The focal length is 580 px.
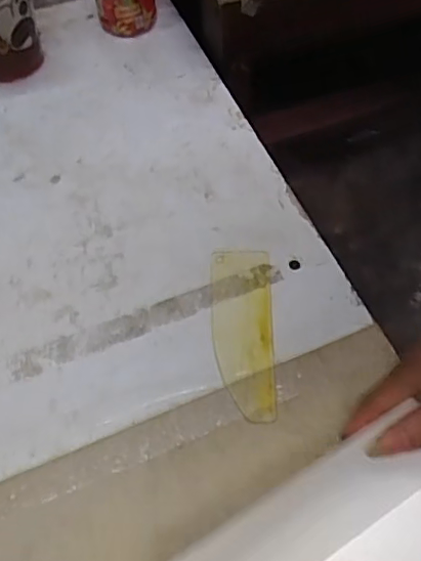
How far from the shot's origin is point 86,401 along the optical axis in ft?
1.20

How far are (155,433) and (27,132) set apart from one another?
283mm

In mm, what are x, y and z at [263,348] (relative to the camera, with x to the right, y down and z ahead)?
(35, 44, 379)

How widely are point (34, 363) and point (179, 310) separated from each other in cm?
9.9

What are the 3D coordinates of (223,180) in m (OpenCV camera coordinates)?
(0.011, -0.080, 0.458)

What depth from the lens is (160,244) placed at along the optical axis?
42.7 centimetres

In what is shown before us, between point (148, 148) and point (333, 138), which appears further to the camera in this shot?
point (333, 138)

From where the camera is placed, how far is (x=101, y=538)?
1.062ft

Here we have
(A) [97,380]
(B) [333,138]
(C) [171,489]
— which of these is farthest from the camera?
(B) [333,138]

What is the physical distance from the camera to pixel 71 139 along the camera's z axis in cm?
48.0

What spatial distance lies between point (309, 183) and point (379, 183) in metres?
0.17

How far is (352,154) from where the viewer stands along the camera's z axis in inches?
54.66

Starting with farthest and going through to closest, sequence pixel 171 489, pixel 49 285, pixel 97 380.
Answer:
pixel 49 285 → pixel 97 380 → pixel 171 489

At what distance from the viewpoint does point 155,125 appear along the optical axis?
48.9 centimetres

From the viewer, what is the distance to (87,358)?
1.254 ft

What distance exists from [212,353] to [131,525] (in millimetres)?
110

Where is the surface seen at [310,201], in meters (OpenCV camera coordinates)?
(0.241, -0.191, 1.370)

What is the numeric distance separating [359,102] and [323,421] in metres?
0.86

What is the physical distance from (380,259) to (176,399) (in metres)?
0.98

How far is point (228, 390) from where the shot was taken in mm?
363

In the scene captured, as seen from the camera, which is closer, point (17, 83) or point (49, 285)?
point (49, 285)

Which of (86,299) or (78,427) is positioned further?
(86,299)

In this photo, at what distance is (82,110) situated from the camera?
499mm
